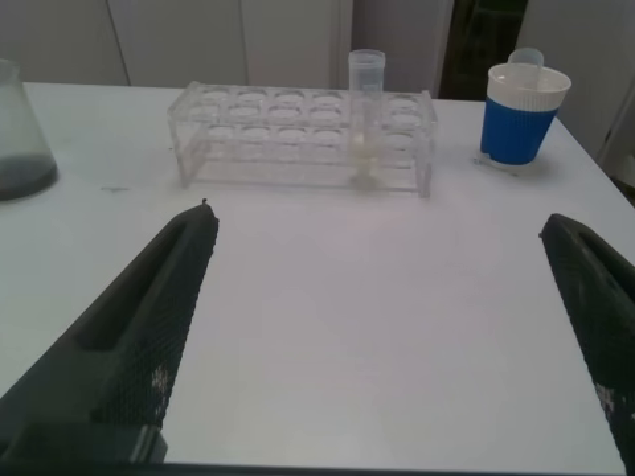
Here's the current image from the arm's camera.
[request] What is the depth value of the point at (7, 120)? Use m. Round it.
[reply] Maybe 0.37 m.
[request] What's the distance to the point at (60, 155) from the camera position? Use m. Round it.
[reply] About 0.48 m from the camera.
[request] Is the point at (229, 208) at less than 0.62 m from the camera?
[reply] yes
[request] Need to know the nearer one: the point at (475, 24) or the point at (413, 364).
[reply] Looks like the point at (413, 364).
